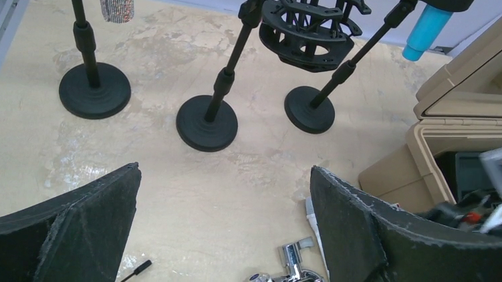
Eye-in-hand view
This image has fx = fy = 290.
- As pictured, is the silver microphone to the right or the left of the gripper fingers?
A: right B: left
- B
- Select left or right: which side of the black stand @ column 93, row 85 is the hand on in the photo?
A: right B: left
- A
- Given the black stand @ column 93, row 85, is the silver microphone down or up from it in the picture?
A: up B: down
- A
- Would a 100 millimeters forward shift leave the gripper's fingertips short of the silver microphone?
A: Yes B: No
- A
